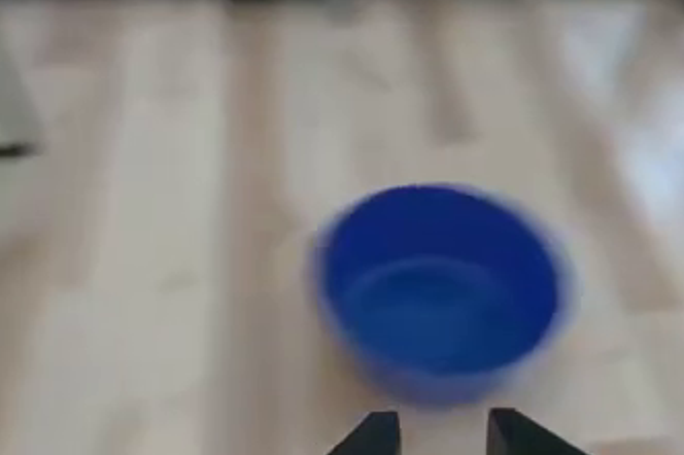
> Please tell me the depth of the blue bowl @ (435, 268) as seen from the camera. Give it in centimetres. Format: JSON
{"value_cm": 36.7}
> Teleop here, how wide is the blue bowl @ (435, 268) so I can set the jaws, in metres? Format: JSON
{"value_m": 0.110}
